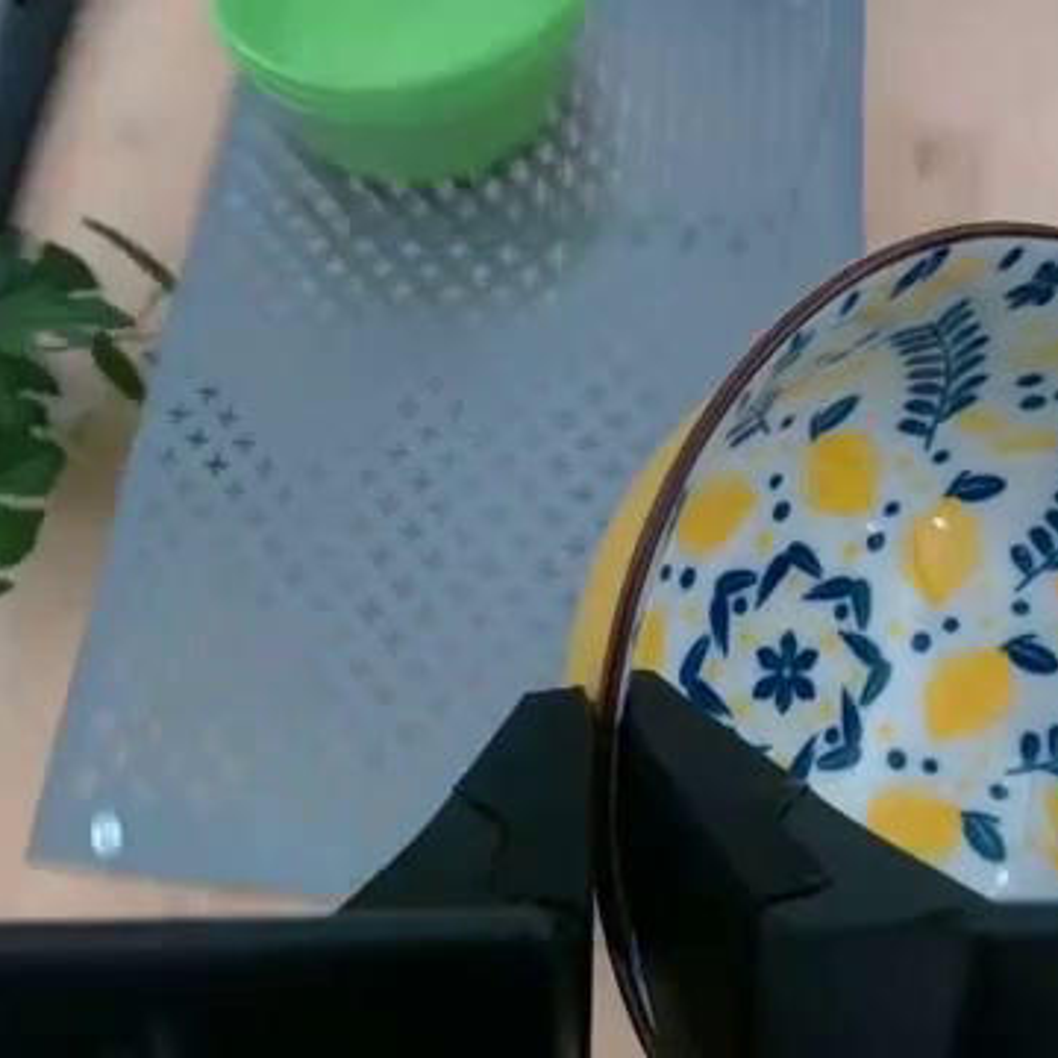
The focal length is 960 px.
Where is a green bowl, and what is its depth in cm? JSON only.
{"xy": [415, 83], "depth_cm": 26.4}
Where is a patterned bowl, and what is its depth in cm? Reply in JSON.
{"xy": [971, 586], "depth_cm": 17.2}
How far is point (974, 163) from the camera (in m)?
0.455
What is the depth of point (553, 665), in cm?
26.3
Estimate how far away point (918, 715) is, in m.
0.171
